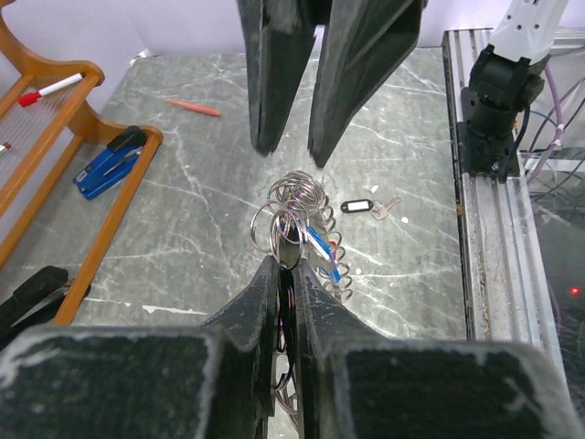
moving the black-tagged key @ 358,207 right: does that increase its distance from the gripper? (yes/no)
Yes
Given the location of the blue-tagged key @ 322,257, what camera-frame translation (left/right, up/down, forward/back) would bring the black-tagged key @ 358,207 to it?
Left: 89 mm, down: 37 mm, back: 394 mm
